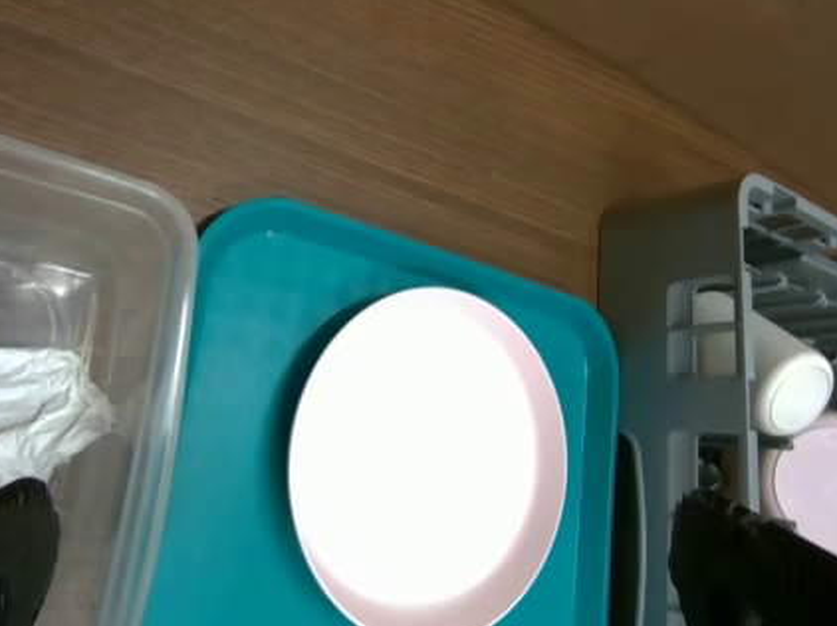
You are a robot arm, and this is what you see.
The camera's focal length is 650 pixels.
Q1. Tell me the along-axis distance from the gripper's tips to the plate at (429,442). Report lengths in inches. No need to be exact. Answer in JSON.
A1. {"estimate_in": 9}

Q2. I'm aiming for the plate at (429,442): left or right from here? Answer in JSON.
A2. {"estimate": "right"}

